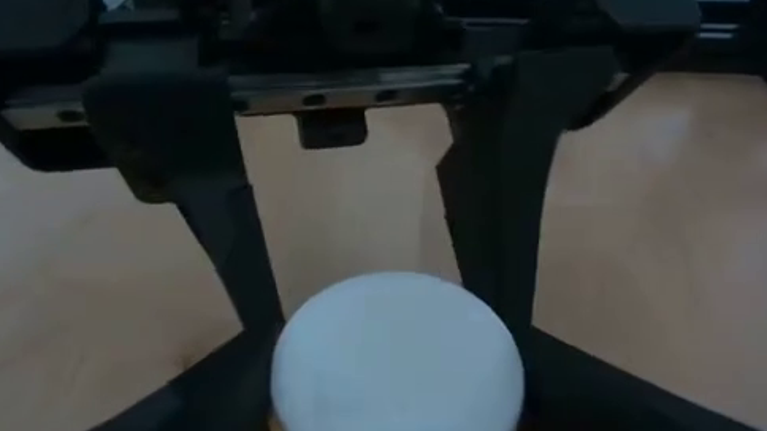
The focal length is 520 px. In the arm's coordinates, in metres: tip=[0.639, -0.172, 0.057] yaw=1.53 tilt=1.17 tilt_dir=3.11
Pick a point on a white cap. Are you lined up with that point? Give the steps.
White cap: pixel (292, 368)
Where the gripper would land if it went straight down: (391, 344)
Gap right in the picture ≈ -0.019 m
Gap up in the picture ≈ -0.014 m
Picture right, in the arm's axes = (cos(yaw), sin(yaw)) = (cos(1.53), sin(1.53)) = (0.041, 0.999)
Picture up, in the arm's axes = (-sin(yaw), cos(yaw)) = (-0.999, 0.041)
Move = gap right · picture right + gap up · picture up = -0.019 · (0.041, 0.999) + (-0.014) · (-0.999, 0.041) = (0.013, -0.020) m
Goal = tip + move = (0.639, -0.172) + (0.013, -0.020) = (0.652, -0.192) m
Distance to move = √(0.013² + (-0.020)²) = 0.024 m
Lined up (within 0.02 m)? 0.024 ≥ 0.02, so no
